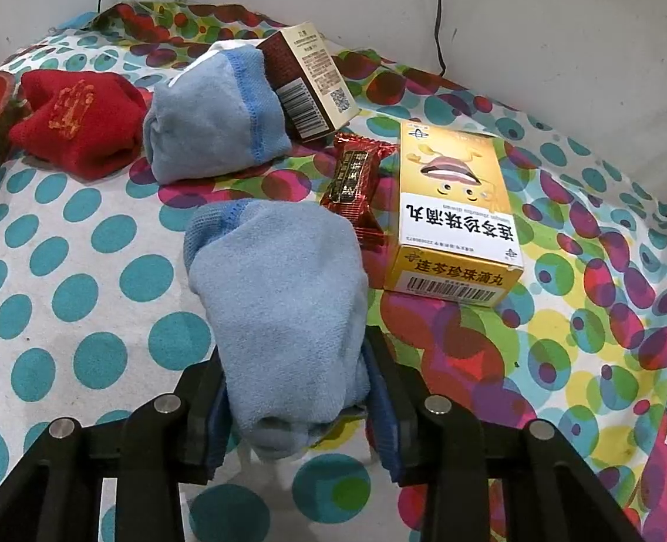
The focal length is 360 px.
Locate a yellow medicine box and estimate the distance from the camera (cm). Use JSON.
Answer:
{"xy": [454, 210], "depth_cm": 13.3}

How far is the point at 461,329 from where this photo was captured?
0.138 m

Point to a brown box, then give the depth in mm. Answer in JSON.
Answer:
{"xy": [308, 80], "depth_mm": 160}

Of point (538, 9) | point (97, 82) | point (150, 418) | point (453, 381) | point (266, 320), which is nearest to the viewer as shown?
point (150, 418)

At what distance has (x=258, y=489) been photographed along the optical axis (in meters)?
0.098

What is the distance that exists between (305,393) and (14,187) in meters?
0.222

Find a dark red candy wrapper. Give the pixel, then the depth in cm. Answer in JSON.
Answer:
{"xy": [353, 186], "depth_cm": 15.1}

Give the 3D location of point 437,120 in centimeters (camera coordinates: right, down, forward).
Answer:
(6.9, -9.6, 21.3)

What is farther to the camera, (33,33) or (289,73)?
(33,33)

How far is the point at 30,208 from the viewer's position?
15.0 centimetres

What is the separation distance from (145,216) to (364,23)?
0.731ft

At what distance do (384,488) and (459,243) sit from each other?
87mm

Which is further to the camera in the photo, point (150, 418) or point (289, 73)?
point (289, 73)

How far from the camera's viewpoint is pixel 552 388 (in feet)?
0.409

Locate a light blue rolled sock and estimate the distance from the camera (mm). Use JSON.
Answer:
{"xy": [278, 280], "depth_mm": 101}

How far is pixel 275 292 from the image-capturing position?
3.89 inches

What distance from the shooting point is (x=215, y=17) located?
269 mm

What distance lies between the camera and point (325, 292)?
0.331ft

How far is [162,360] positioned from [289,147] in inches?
4.63

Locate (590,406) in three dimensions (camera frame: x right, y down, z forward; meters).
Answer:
(0.112, 0.060, 0.119)

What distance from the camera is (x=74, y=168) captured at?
0.154m
